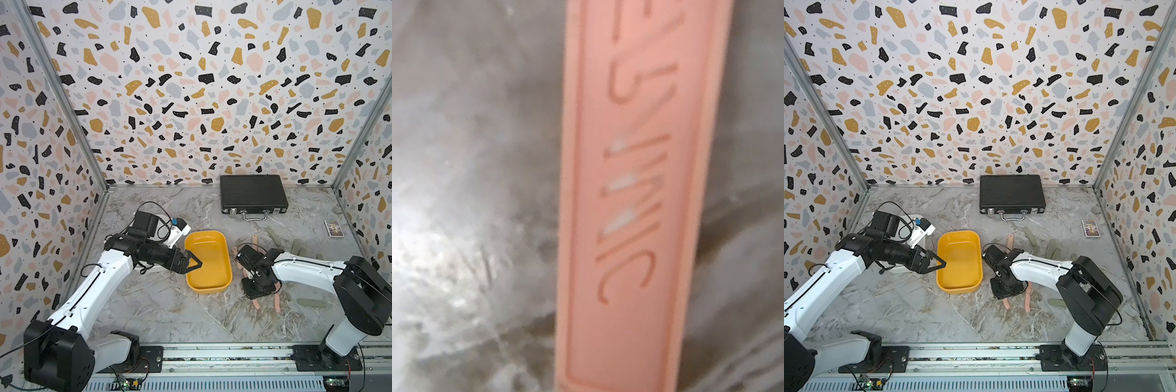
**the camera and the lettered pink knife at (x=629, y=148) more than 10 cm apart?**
nope

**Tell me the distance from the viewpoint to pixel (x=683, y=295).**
6.6 cm

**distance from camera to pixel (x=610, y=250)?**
6.5 cm

